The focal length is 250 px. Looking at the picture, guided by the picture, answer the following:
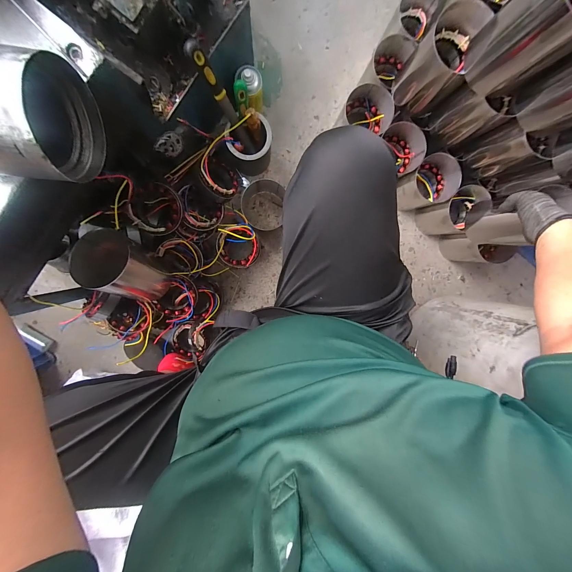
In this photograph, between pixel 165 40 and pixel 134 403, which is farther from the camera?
pixel 165 40

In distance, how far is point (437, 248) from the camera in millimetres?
850

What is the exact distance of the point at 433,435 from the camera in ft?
0.62

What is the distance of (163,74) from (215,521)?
0.67m

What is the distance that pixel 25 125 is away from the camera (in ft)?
0.76

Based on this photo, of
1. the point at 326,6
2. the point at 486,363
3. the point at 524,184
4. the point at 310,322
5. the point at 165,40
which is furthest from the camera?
the point at 326,6

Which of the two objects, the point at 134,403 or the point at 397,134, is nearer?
the point at 134,403

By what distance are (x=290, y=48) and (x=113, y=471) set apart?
3.403 ft

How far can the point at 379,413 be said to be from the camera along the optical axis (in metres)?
0.21

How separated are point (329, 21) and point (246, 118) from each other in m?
0.45

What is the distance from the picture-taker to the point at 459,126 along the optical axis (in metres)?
0.61

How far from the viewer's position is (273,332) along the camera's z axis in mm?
345

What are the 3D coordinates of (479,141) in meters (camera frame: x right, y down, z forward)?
(0.466, -0.349, 0.615)

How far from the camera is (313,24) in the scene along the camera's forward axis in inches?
28.45

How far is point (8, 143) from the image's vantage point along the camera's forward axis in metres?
0.24

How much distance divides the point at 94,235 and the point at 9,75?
359mm

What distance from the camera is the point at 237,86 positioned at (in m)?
0.54

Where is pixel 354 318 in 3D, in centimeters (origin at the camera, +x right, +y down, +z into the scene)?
(10.7, 5.1, 40.0)

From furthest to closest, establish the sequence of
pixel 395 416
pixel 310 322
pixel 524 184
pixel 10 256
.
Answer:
pixel 524 184 → pixel 10 256 → pixel 310 322 → pixel 395 416

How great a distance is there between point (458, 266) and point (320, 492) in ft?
3.00

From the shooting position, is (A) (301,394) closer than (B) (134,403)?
Yes

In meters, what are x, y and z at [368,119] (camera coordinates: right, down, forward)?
(0.222, -0.449, 0.686)

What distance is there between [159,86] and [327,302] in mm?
517
